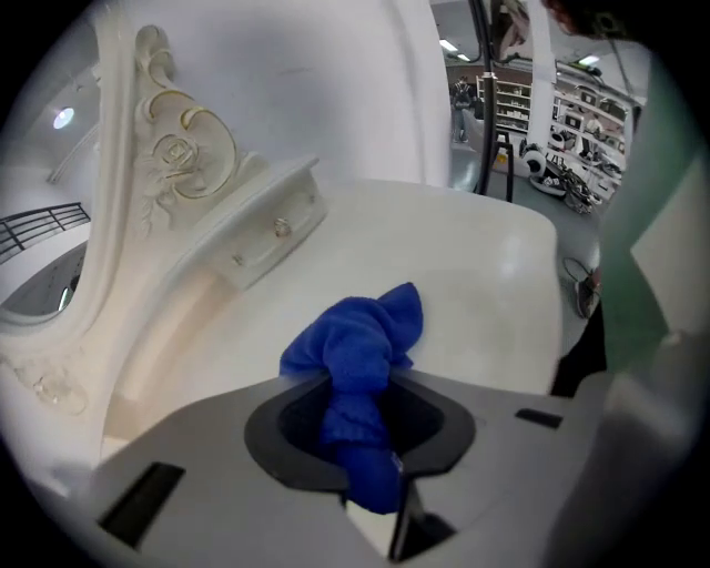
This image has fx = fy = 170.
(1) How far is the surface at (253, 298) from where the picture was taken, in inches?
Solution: I'd say 7.7 inches.
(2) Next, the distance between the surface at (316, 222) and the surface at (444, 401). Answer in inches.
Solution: Close to 9.8 inches.
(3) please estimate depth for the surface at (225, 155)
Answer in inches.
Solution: 7.0 inches.
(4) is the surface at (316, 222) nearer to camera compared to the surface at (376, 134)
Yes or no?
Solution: yes
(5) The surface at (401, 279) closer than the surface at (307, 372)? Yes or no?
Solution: no
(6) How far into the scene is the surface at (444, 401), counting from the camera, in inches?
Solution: Somewhere near 2.4 inches.
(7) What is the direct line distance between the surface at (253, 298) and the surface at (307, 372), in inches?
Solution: 5.8 inches or so.
